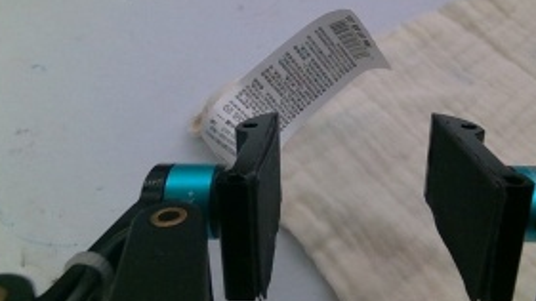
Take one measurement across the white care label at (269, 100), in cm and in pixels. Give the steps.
Real size ≈ 7.5 cm
Opposite edges: (208, 144), (367, 32)
Size in pixels = sqrt((367 - 208)^2 + (144 - 32)^2) = 194 px
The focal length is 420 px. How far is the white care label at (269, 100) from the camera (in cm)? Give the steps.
Distance from the camera = focal length * real size / size in pixels = 420 * 7.5 / 194 = 16.2 cm
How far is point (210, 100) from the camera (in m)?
0.175
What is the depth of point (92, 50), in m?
0.192
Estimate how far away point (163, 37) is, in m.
0.200
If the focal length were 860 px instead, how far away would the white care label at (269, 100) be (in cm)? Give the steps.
Distance from the camera = focal length * real size / size in pixels = 860 * 7.5 / 194 = 33.2 cm
